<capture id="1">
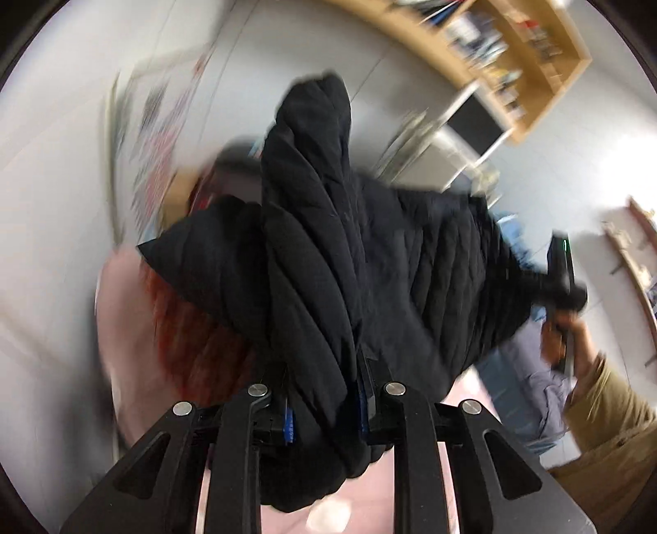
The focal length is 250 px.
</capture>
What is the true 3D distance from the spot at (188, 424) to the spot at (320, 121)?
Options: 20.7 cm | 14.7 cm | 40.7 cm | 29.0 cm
14.7 cm
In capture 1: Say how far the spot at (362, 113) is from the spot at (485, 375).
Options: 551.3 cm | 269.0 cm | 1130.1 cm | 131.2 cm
131.2 cm
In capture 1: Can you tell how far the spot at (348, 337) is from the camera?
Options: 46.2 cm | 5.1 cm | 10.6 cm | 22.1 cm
10.6 cm
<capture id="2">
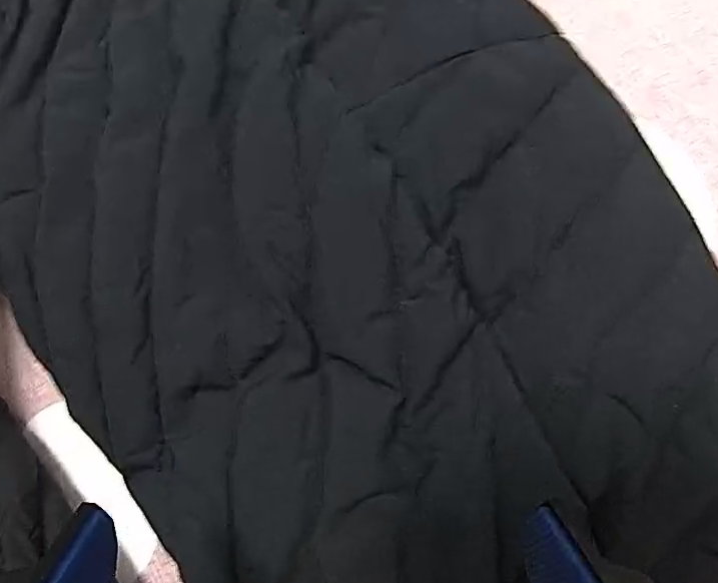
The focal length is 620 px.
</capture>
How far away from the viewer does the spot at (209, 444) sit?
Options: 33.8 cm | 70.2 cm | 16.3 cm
16.3 cm
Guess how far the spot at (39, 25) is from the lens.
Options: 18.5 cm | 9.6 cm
18.5 cm
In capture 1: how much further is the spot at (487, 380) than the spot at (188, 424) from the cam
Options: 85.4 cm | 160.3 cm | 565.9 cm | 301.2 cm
85.4 cm
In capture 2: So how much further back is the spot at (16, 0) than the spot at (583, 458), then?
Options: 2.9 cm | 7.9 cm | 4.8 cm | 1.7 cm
4.8 cm
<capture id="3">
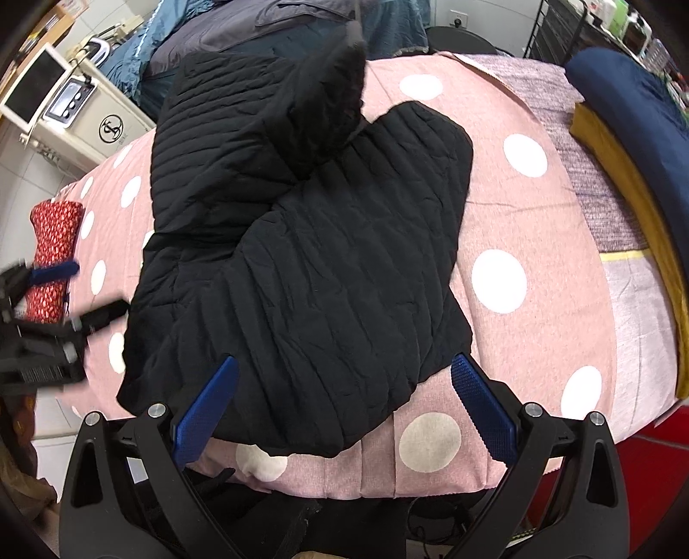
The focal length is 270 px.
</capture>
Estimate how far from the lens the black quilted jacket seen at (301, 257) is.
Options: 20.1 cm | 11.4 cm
20.1 cm
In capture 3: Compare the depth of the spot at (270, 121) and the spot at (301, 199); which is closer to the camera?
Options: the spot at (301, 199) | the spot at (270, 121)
the spot at (270, 121)
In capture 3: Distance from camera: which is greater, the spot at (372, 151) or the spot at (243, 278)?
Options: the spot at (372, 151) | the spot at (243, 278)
the spot at (372, 151)
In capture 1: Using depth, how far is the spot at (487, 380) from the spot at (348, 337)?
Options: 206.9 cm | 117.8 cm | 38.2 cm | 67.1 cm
117.8 cm
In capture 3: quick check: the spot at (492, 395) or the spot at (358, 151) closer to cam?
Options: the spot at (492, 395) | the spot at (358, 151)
the spot at (492, 395)
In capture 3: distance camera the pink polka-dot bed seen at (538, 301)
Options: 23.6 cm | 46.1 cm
23.6 cm
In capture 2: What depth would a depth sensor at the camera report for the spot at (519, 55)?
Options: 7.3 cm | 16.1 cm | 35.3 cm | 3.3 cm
16.1 cm
